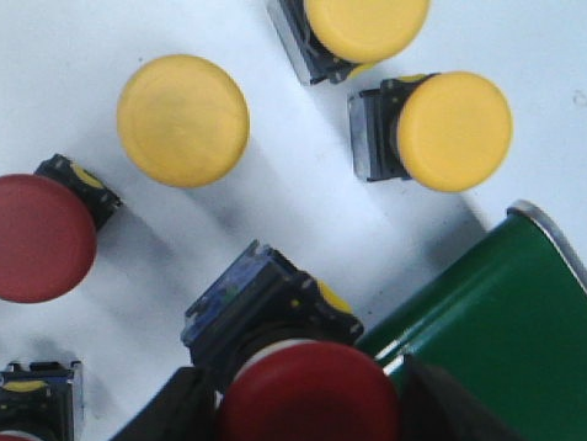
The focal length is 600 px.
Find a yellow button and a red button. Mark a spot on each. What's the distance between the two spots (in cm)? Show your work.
Yellow button: at (182, 110), depth ~ 17.5 cm
Red button: at (23, 230), depth ~ 17.5 cm
Gap across the image ~ 5.7 cm
Depth gap = 17.5 - 17.5 = 0.0 cm
Total distance = sqrt(gap across the image**2 + depth gap**2) = sqrt(5.7**2 + 0.0**2) = 5.7 cm
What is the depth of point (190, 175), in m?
0.180
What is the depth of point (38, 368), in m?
0.249
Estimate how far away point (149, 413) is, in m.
0.100
